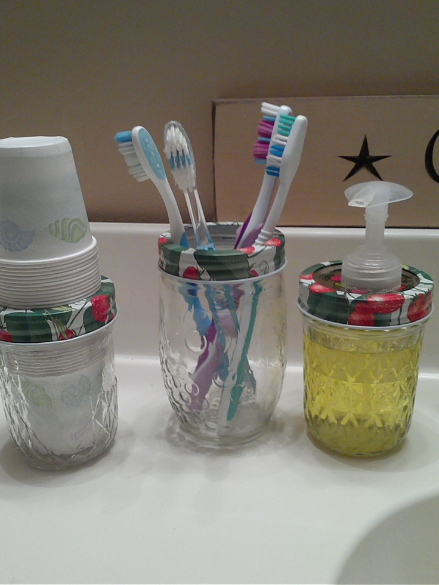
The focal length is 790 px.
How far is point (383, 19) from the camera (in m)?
0.496
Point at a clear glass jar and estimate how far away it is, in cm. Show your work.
Pixel: (223, 335)
Edge pixels: (223, 222), (223, 444)
Size in pixels = 444 - 222 = 222 px
Actual size ≈ 12.5 cm
Distance from the camera = focal length × actual size / size in pixels = 790 × 12.5 / 222 = 44.5 cm
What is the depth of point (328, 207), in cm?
53.0
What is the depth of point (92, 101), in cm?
54.8
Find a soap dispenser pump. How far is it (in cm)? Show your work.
Pixel: (364, 336)
Edge pixels: (355, 455), (376, 181)
Size in pixels = √((376 - 355)² + (455 - 181)²) = 275 px
Actual size ≈ 15.0 cm
Distance from the camera = focal length × actual size / size in pixels = 790 × 15.0 / 275 = 43.1 cm
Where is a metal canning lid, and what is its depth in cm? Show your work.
Pixel: (363, 302)
Edge pixels: (299, 293), (431, 303)
Size in pixels = √((431 - 299)² + (303 - 293)²) = 132 px
Actual size ≈ 6.8 cm
Distance from the camera = focal length × actual size / size in pixels = 790 × 6.8 / 132 = 40.7 cm
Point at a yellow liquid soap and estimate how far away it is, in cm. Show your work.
Pixel: (359, 386)
Edge pixels: (356, 455), (363, 330)
Size in pixels = √((363 - 356)² + (455 - 330)²) = 125 px
Actual size ≈ 6.9 cm
Distance from the camera = focal length × actual size / size in pixels = 790 × 6.9 / 125 = 43.6 cm
